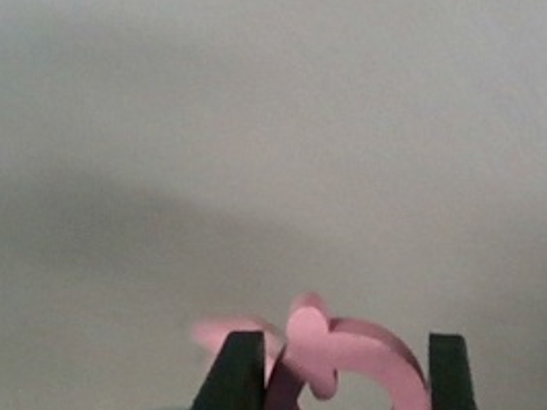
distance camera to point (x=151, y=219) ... 30 cm
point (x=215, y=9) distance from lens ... 28 cm
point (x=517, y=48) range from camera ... 27 cm
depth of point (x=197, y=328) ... 30 cm
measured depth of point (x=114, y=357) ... 31 cm
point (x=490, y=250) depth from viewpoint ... 29 cm
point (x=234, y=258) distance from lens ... 30 cm
